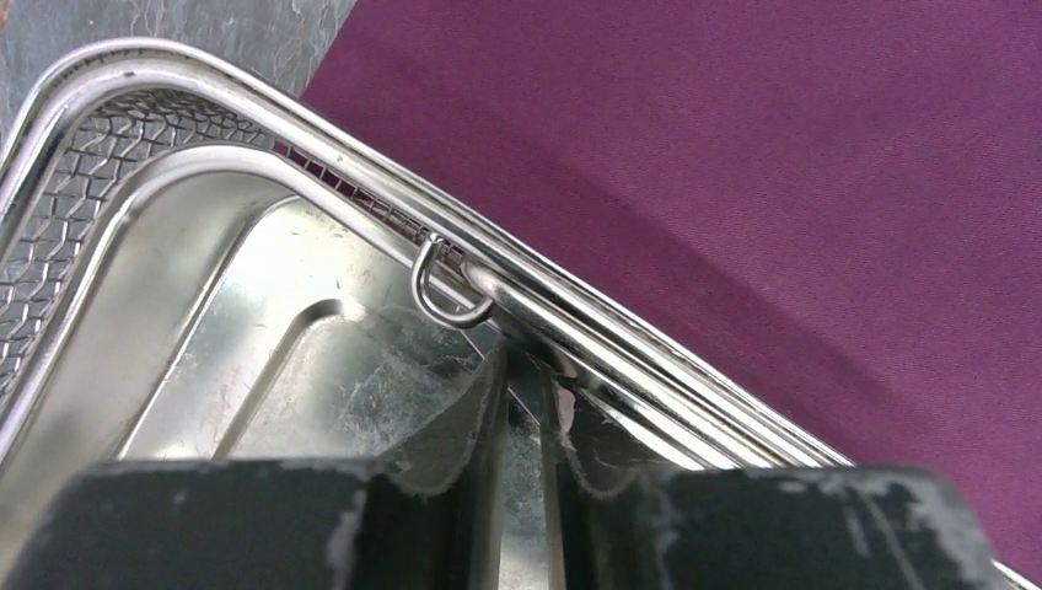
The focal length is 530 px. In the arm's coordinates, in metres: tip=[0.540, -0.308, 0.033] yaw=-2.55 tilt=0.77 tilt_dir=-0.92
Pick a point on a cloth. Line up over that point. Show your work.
Cloth: pixel (761, 159)
Going straight down, the gripper lands at: (524, 354)
Offset right in the picture ≈ 0.068 m
Offset up in the picture ≈ 0.057 m
Picture right, in the arm's axes = (cos(yaw), sin(yaw)) = (cos(-2.55), sin(-2.55)) = (-0.830, -0.558)
Picture up, in the arm's axes = (-sin(yaw), cos(yaw)) = (0.558, -0.830)
Move = offset right * picture right + offset up * picture up = 0.068 * (-0.830, -0.558) + 0.057 * (0.558, -0.830) = (-0.025, -0.085) m
Target = tip + move = (0.540, -0.308) + (-0.025, -0.085) = (0.515, -0.393) m
Distance to move = sqrt((-0.025)^2 + (-0.085)^2) = 0.089 m
Lined up already (within 0.02 m)? 0.089 >= 0.02, so no
